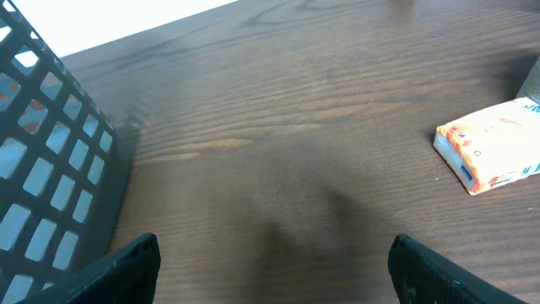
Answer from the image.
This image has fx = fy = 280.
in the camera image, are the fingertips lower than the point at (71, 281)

no

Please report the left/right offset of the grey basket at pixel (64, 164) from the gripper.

6.3 inches left

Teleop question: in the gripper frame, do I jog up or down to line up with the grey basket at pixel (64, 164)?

down

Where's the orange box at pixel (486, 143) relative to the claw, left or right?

right

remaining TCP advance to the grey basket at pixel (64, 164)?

4.5 inches

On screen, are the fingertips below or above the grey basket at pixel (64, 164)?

below

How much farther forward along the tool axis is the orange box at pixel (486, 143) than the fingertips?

4.2 inches

